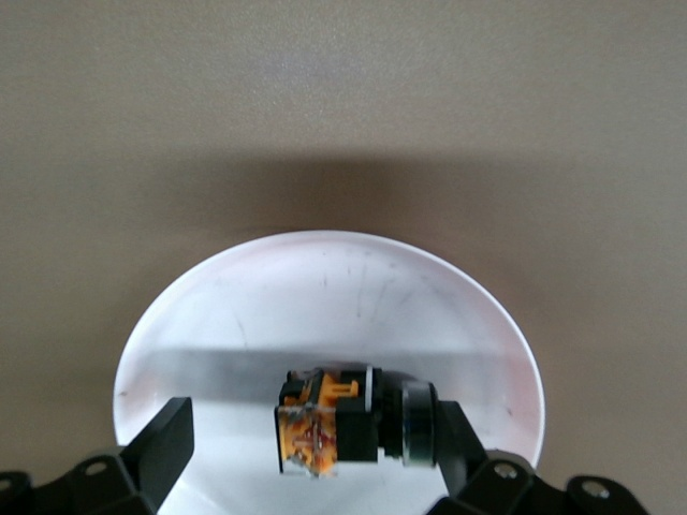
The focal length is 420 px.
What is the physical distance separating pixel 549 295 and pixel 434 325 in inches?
2.05

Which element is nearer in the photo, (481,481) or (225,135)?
(481,481)

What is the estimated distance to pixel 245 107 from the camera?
15.9 centimetres

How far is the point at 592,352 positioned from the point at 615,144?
92mm

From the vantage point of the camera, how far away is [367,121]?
160 mm

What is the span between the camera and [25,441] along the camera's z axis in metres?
0.206

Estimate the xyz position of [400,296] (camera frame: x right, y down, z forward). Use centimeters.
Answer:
(2.3, 1.6, 17.6)

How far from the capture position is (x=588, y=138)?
161mm

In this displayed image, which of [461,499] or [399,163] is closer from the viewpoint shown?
[461,499]

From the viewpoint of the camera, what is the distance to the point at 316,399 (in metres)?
0.170

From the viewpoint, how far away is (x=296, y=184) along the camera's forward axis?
0.167 metres

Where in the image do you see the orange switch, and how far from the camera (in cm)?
(344, 421), 16.2 cm

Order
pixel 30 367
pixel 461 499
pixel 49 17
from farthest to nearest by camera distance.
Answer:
pixel 30 367 > pixel 49 17 > pixel 461 499

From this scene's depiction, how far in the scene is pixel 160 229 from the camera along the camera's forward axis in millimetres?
174

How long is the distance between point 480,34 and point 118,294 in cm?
18.2

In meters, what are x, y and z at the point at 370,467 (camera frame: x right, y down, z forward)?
(0.012, 0.103, 0.205)

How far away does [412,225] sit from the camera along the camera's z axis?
0.563ft

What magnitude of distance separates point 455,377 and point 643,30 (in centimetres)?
15.3
